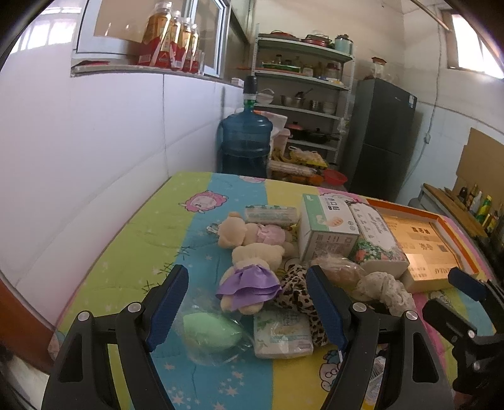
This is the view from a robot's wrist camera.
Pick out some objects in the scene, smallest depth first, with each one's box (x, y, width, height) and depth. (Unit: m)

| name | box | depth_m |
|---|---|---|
| green item in plastic bag | [183, 312, 60, 39] | 0.140 |
| white tissue packet | [254, 306, 59, 53] | 0.153 |
| leopard print cloth | [273, 264, 56, 83] | 0.154 |
| teddy bear | [216, 243, 69, 72] | 0.164 |
| white tissue packet | [348, 203, 62, 75] | 0.199 |
| green and white box | [298, 194, 61, 68] | 0.219 |
| teddy bear | [217, 212, 78, 45] | 0.248 |
| blue water jug | [217, 76, 56, 102] | 0.910 |
| metal shelf | [252, 69, 97, 22] | 1.501 |
| dark gray refrigerator | [340, 79, 77, 122] | 1.531 |

